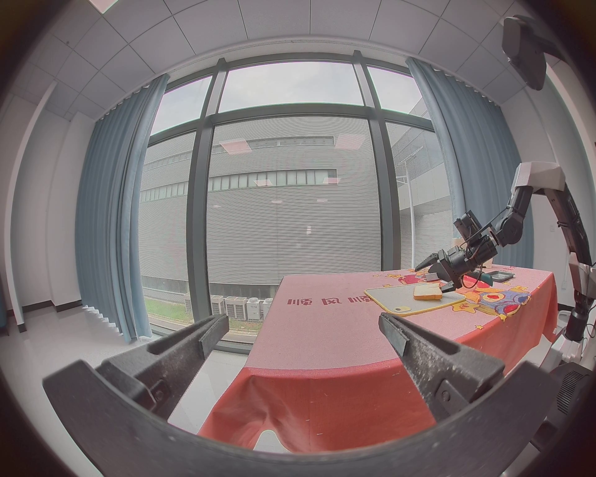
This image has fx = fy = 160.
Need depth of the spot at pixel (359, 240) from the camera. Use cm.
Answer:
Roughly 115.3 centimetres from the viewpoint.
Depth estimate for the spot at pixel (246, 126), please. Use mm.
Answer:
Approximately 1175 millimetres.
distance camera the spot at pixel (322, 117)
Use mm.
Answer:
Maybe 1156 millimetres.
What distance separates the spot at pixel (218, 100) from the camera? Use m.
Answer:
That's 1.165 metres.
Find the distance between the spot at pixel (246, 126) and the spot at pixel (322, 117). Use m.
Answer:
Around 0.642 metres.
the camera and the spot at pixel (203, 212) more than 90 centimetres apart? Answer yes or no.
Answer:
Yes.
